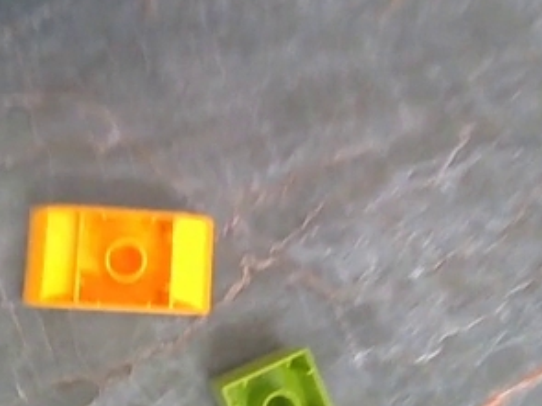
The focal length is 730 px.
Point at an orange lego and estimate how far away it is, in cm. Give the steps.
Pixel: (94, 256)
Endpoints: (28, 254), (212, 265)
Size in the image = √((212 - 28)² + (265 - 254)²) = 184 px
True size ≈ 6.0 cm
Distance = focal length × true size / size in the image = 730 × 6.0 / 184 = 23.8 cm
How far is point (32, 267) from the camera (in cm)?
23.7
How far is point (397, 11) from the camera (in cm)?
29.3
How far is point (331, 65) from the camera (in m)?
0.283
